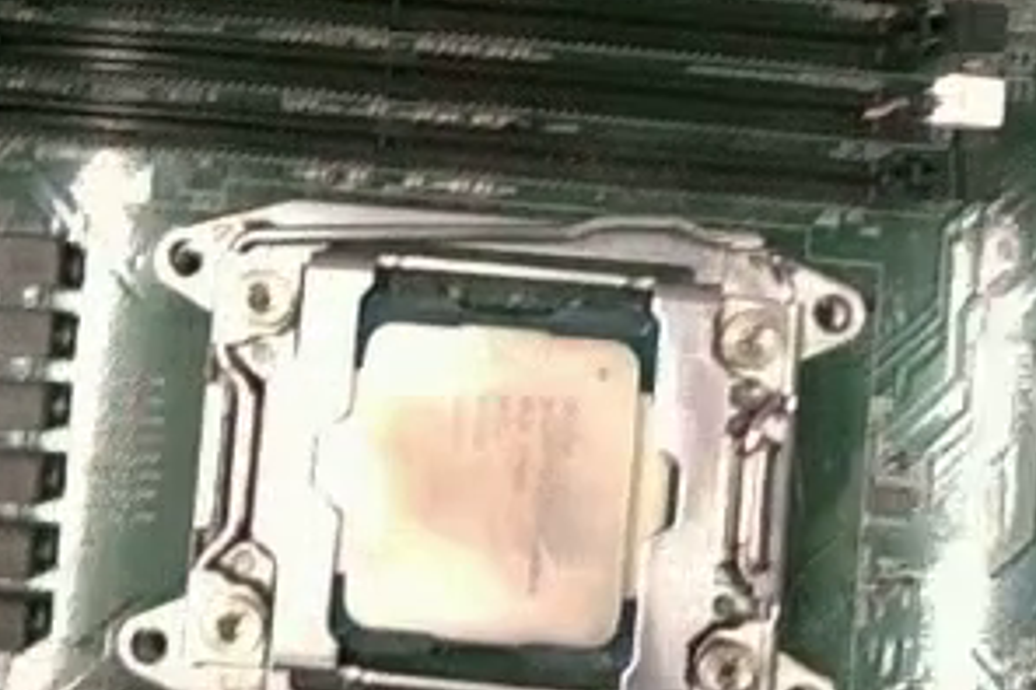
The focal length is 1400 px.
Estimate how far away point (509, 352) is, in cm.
19.4
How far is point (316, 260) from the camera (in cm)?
19.7
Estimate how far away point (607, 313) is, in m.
0.198
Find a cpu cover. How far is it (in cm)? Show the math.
Position in the image: (722, 457)
Edge pixels: (202, 452), (790, 510)
Span in pixels = √((790 - 202)² + (510 - 452)²) = 591 px
Physical span ≈ 8.3 cm
Depth = focal length · physical span / span in pixels = 1400 · 8.3 / 591 = 19.7 cm
